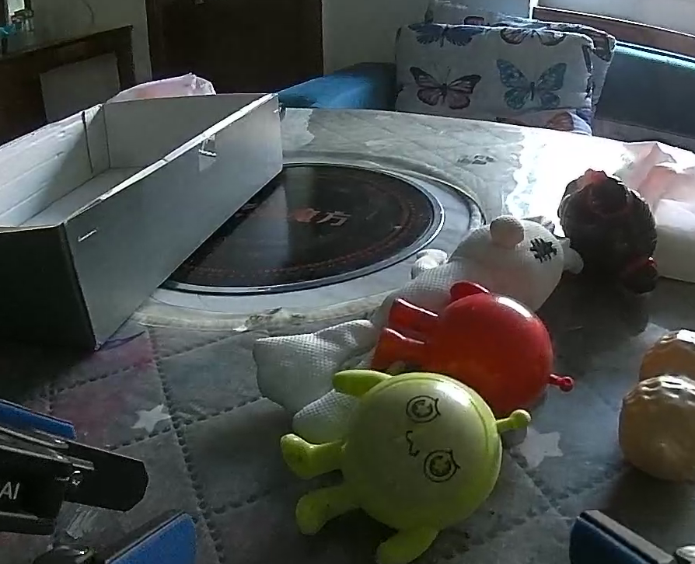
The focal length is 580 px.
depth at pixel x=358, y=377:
7 in
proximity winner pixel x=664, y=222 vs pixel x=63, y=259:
pixel x=63, y=259
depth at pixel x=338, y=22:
82 in
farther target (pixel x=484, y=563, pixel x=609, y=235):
pixel x=609, y=235
